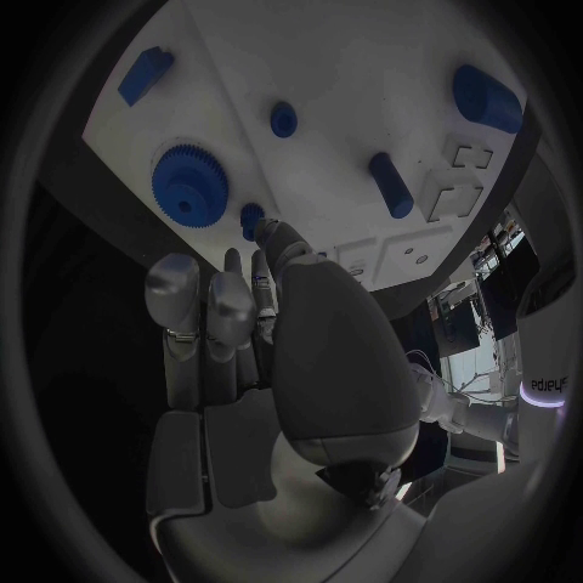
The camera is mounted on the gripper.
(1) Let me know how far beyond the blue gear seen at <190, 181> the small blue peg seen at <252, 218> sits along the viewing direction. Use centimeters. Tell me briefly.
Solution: Estimated 4.0 centimeters.
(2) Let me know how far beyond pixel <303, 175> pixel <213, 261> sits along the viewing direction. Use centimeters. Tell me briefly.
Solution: Estimated 9.2 centimeters.
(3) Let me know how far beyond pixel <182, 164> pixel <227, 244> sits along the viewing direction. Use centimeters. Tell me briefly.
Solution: Estimated 8.8 centimeters.
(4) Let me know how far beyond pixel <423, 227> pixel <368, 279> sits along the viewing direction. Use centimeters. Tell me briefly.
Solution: Estimated 10.2 centimeters.
